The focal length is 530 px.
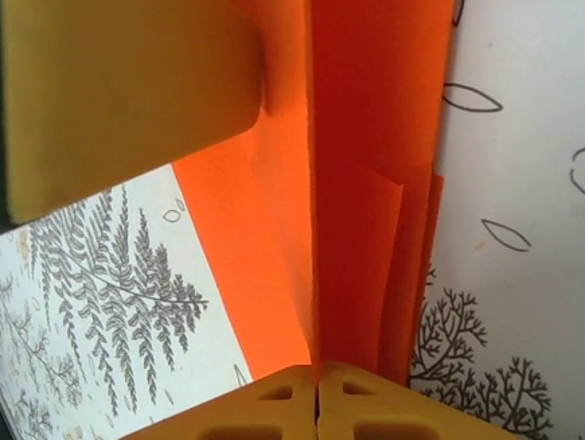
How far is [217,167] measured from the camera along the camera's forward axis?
119 millimetres

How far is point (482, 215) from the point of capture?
7.5cm

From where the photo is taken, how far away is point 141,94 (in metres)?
0.06

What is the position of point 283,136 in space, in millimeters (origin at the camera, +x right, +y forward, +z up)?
(-2, 90, 14)

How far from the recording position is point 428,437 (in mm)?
71

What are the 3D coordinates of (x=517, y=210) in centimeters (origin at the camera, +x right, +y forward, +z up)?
(3.1, 7.1, 0.1)

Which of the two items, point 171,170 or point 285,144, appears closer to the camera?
point 285,144

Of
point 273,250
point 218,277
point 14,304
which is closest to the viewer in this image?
point 273,250

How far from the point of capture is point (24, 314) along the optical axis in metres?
0.28

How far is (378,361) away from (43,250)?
19.7cm

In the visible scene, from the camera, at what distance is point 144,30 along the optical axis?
0.197 ft

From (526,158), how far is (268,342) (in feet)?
0.22

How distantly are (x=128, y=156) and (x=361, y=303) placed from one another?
0.157 ft

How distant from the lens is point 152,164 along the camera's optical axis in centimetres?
6.5

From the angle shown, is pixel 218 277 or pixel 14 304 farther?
pixel 14 304

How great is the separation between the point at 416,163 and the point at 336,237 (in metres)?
0.02

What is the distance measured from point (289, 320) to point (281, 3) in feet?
0.20

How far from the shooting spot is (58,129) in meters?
0.05

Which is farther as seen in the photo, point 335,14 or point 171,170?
point 171,170

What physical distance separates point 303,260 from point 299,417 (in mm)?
27

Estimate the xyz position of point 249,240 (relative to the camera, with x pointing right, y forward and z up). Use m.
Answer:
(-0.009, 0.114, -0.004)

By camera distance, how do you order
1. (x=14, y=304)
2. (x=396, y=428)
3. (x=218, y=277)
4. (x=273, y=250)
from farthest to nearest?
(x=14, y=304), (x=218, y=277), (x=273, y=250), (x=396, y=428)

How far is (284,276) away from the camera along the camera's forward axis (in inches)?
4.07
